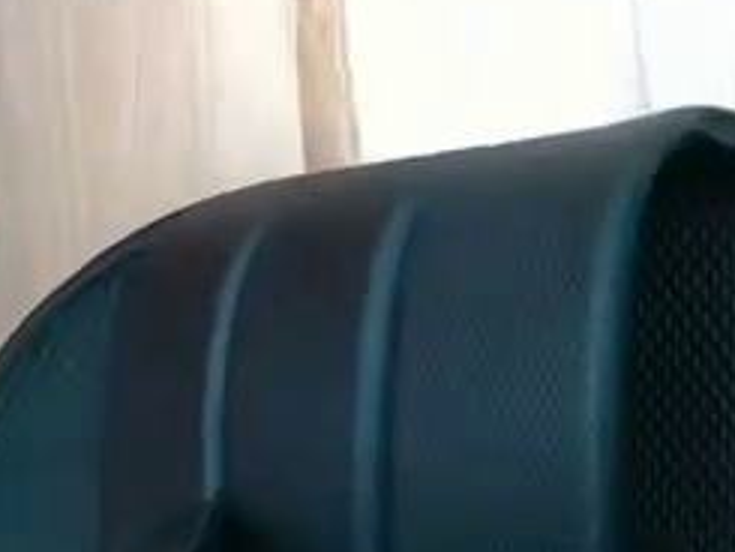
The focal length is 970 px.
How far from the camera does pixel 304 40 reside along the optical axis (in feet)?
0.543

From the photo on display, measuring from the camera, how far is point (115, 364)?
0.388 feet

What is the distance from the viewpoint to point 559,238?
0.089m

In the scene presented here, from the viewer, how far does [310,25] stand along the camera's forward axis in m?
0.165

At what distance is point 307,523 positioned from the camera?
0.097 m

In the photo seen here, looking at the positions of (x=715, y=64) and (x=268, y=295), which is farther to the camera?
(x=715, y=64)

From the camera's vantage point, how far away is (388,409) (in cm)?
9.4

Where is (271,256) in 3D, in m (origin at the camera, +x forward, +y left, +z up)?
(0.106, 0.011, 0.002)

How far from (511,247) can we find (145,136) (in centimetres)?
10.4

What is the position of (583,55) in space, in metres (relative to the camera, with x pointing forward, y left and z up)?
(0.146, -0.031, 0.031)

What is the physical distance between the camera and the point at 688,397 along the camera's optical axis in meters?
0.096

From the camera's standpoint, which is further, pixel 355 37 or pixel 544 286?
pixel 355 37

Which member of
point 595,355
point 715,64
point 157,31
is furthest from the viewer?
point 157,31

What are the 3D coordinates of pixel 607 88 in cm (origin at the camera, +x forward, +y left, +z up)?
(14.4, -3.4, 2.6)

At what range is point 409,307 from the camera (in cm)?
9.5

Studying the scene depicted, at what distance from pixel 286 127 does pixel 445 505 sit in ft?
0.300

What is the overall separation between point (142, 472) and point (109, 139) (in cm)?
8.7

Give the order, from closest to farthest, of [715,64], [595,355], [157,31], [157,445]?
1. [595,355]
2. [157,445]
3. [715,64]
4. [157,31]

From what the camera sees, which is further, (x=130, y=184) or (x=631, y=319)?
(x=130, y=184)

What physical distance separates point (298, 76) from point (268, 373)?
0.077 meters

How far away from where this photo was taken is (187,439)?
107 millimetres

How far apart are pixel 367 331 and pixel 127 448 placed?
0.123 ft
